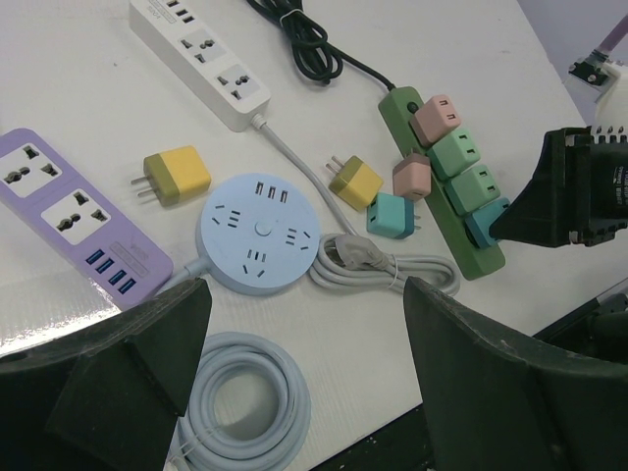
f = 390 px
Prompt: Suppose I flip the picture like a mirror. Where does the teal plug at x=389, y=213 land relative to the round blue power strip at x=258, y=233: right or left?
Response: left

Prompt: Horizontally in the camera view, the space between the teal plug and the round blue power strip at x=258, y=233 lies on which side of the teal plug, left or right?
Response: left

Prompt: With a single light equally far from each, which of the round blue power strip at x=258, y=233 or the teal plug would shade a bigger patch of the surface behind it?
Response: the round blue power strip

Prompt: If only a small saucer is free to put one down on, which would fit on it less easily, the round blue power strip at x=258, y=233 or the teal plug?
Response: the round blue power strip

